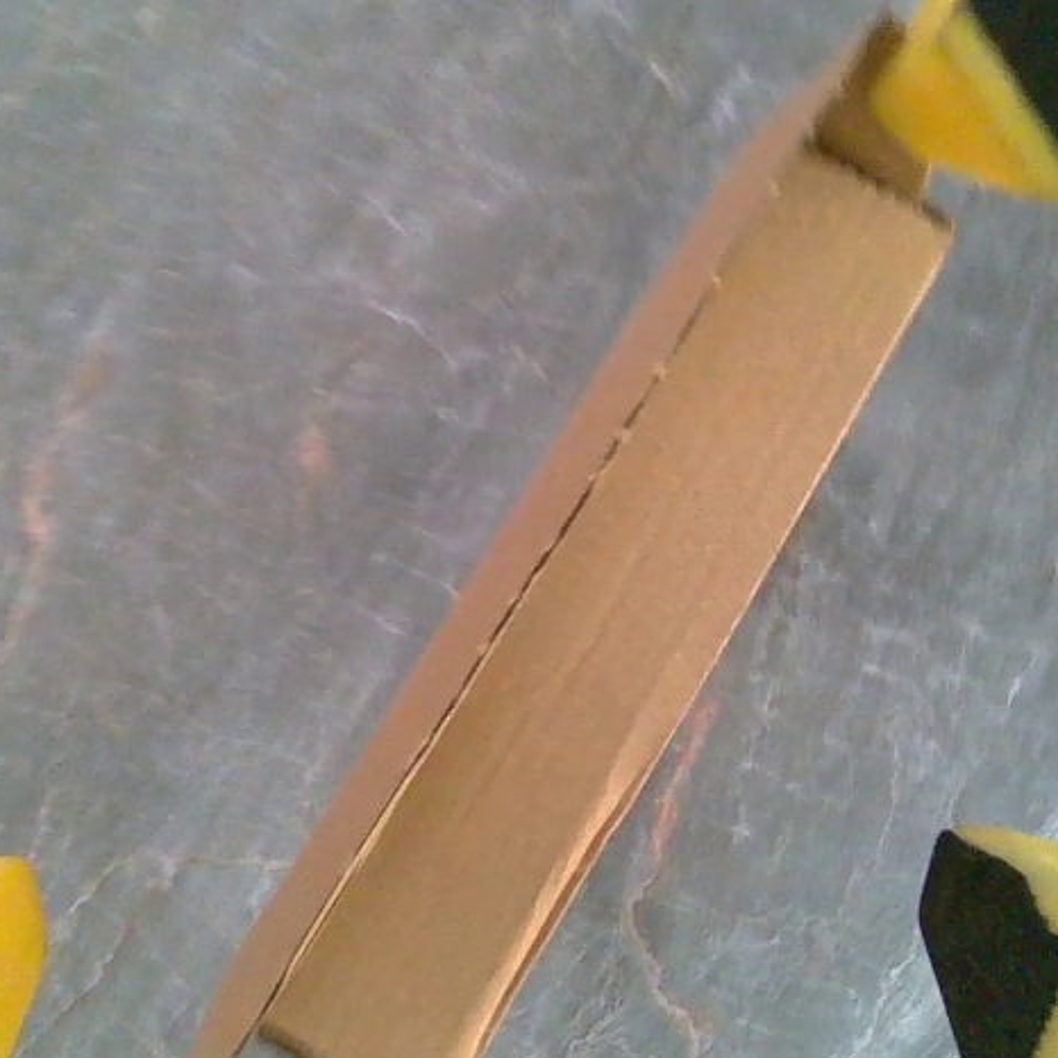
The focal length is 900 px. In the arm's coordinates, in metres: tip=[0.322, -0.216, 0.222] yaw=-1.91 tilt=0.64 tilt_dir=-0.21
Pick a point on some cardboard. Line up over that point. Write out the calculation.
Cardboard: at (525, 732)
Where the gripper would land: (519, 806)
Gap right in the image ≈ 0.002 m
Gap up in the image ≈ 0.013 m
Image right, in the arm's axes = (cos(yaw), sin(yaw)) = (cos(-1.91), sin(-1.91)) = (-0.333, -0.943)
Image up, in the arm's axes = (-sin(yaw), cos(yaw)) = (0.943, -0.333)
Move = gap right × image right + gap up × image up = 0.002 × (-0.333, -0.943) + 0.013 × (0.943, -0.333) = (0.012, -0.006) m
New position = tip + move = (0.322, -0.216) + (0.012, -0.006) = (0.334, -0.222) m
Length of the move = √(0.012² + (-0.006)²) = 0.013 m
Already lined up (within 0.02 m)? 0.013 < 0.02, so yes
